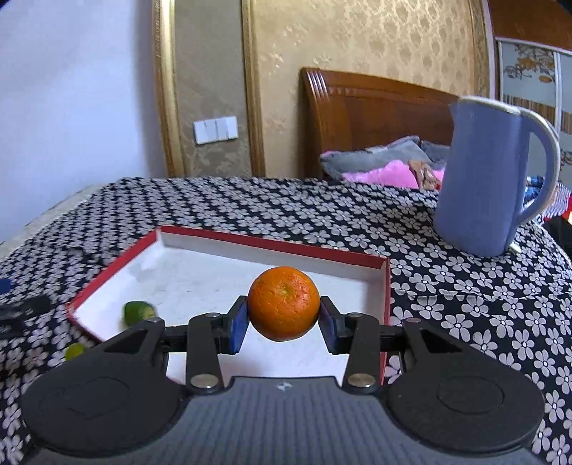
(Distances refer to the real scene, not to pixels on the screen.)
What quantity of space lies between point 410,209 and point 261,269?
31.4 centimetres

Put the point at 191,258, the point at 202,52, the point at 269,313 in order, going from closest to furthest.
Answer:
1. the point at 269,313
2. the point at 191,258
3. the point at 202,52

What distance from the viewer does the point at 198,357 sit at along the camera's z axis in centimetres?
6.6

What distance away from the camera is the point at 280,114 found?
1101 millimetres

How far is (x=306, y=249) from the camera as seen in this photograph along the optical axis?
0.302m

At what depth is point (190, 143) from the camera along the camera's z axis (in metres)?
0.946

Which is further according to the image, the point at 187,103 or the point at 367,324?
the point at 187,103

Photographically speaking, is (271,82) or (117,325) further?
(271,82)

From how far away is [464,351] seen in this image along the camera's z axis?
0.059 metres

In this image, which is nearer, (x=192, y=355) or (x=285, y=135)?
(x=192, y=355)

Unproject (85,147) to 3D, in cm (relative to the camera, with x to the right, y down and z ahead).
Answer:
(-77.2, -35.6, 78.8)

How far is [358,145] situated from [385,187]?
77.5 cm

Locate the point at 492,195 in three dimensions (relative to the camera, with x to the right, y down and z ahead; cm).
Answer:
(29.6, -6.2, 29.0)

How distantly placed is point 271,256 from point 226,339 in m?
0.231

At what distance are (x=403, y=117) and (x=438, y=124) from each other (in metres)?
0.397

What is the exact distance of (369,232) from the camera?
1.299 feet

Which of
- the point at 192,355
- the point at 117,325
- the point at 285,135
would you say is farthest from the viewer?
the point at 285,135

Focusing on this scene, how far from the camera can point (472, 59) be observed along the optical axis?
1548 mm

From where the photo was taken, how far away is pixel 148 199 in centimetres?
57.8

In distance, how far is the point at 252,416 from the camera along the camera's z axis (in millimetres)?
46

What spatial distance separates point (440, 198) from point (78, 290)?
57.1cm

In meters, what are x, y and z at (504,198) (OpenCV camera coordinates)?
(0.316, -0.057, 0.283)

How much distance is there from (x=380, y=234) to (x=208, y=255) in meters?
0.253
